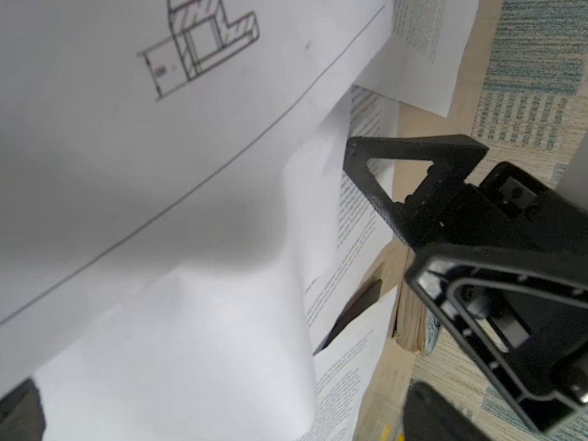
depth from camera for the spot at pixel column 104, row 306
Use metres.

around 0.093 m

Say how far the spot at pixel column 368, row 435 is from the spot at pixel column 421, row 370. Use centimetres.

around 29.3 cm

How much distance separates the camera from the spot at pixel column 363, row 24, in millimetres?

around 159 mm

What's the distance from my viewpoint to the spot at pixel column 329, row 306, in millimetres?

around 279 mm

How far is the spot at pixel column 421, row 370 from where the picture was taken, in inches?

around 29.7 in

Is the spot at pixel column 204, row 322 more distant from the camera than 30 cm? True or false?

false

